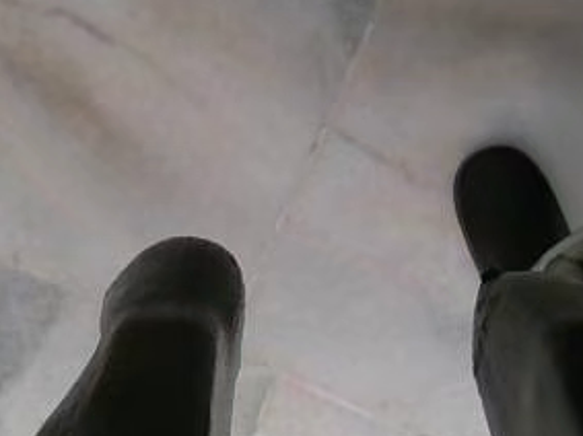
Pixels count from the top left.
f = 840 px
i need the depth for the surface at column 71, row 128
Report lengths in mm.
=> 679 millimeters
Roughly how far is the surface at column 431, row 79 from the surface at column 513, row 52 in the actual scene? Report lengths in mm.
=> 63 millimeters
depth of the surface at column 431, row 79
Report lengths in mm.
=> 630 millimeters
